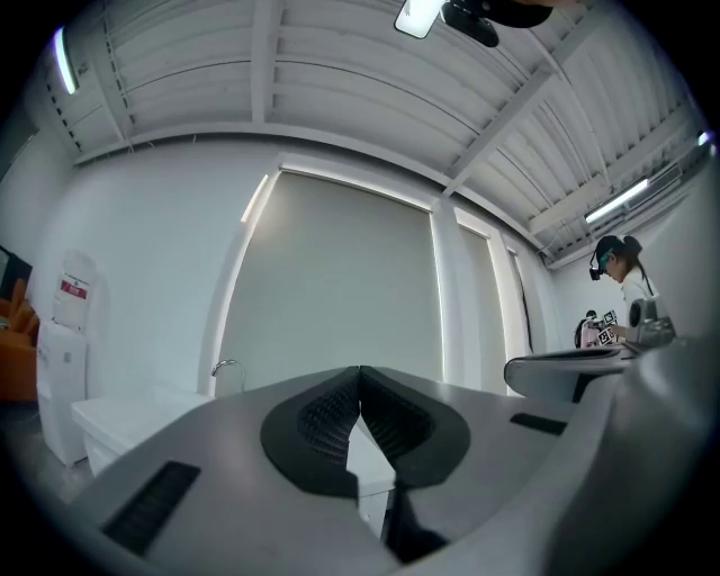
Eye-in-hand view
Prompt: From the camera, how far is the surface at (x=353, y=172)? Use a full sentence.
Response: The surface at (x=353, y=172) appears at a camera distance of 132.5 cm.

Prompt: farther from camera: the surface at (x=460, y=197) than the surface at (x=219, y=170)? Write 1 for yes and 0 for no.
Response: 1

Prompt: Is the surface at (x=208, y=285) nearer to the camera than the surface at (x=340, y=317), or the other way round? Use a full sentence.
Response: Measured from the camera, the closer of the surface at (x=340, y=317) and the surface at (x=208, y=285) is the surface at (x=208, y=285).

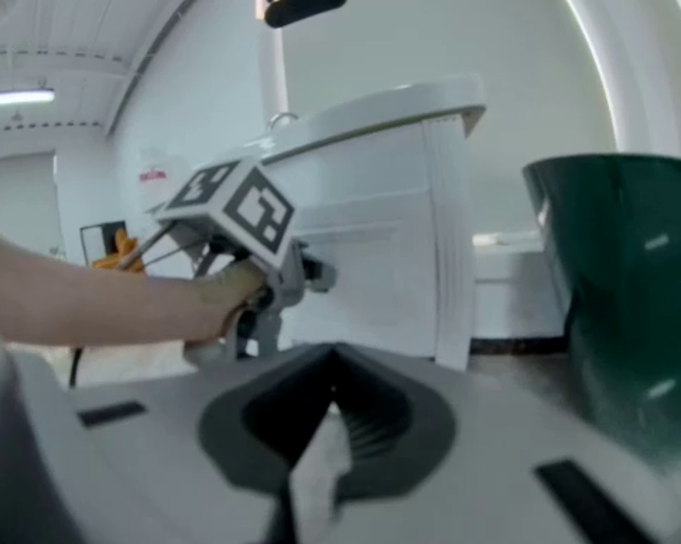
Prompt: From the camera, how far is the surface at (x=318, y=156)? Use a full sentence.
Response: The surface at (x=318, y=156) appears at a camera distance of 29.5 cm.

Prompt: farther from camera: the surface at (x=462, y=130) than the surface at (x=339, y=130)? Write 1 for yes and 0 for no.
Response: 0

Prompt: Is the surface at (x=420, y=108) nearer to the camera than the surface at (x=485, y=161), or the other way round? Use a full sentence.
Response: Measured from the camera, the closer of the surface at (x=485, y=161) and the surface at (x=420, y=108) is the surface at (x=420, y=108).

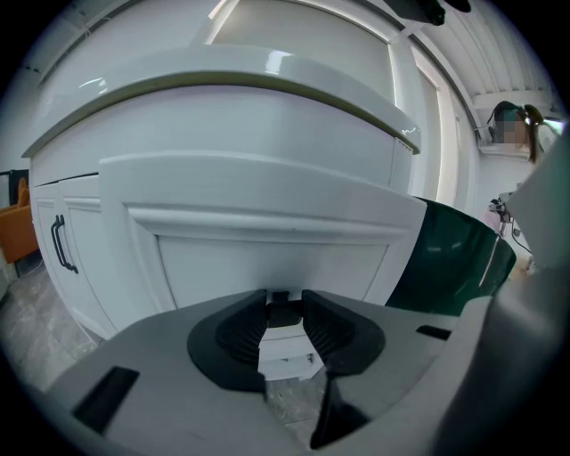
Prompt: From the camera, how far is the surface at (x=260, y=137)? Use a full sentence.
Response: The surface at (x=260, y=137) appears at a camera distance of 11.4 cm.

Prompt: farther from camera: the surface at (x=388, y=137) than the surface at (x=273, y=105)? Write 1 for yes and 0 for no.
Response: 1

